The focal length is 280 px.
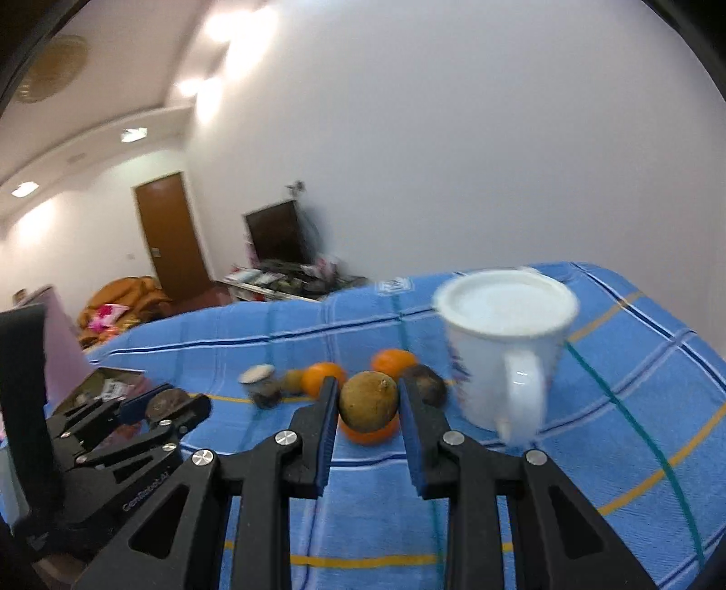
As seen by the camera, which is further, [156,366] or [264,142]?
[264,142]

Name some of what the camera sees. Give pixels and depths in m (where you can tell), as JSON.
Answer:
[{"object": "white mug", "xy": [504, 354], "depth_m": 0.143}, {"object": "small tan-brown fruit", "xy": [370, 402], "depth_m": 0.108}, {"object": "orange", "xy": [369, 437]}]

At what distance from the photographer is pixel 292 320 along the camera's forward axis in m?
0.32

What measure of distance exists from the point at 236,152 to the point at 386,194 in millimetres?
1806

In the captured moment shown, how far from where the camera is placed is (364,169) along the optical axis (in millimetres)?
1314

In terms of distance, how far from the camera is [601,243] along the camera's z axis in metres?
0.71

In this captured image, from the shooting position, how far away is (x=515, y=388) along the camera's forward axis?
129 mm

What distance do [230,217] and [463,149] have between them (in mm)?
2656

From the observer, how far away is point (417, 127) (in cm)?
100.8

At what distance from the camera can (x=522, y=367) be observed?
133 mm

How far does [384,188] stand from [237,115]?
1803 millimetres

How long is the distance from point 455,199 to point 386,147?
0.43m

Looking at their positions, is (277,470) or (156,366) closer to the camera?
(277,470)

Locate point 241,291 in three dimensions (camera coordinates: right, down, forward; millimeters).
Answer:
(-1105, -189, 2295)

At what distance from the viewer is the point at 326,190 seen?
5.134 feet

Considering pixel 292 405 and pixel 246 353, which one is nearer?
pixel 292 405

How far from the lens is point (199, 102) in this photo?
2303 millimetres

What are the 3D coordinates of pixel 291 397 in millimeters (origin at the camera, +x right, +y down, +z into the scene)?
(-76, 87, 270)
